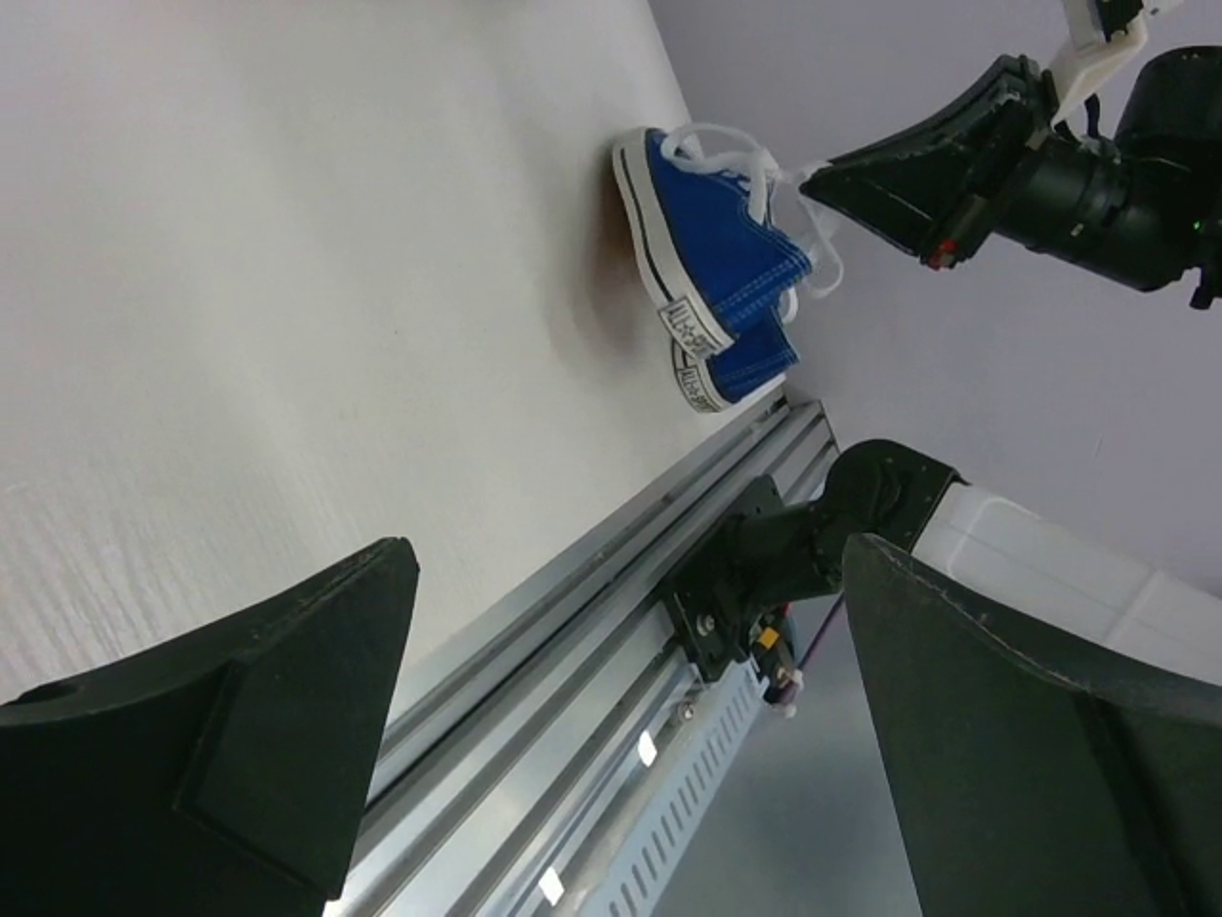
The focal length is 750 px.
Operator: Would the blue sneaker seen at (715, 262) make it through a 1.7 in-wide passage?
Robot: No
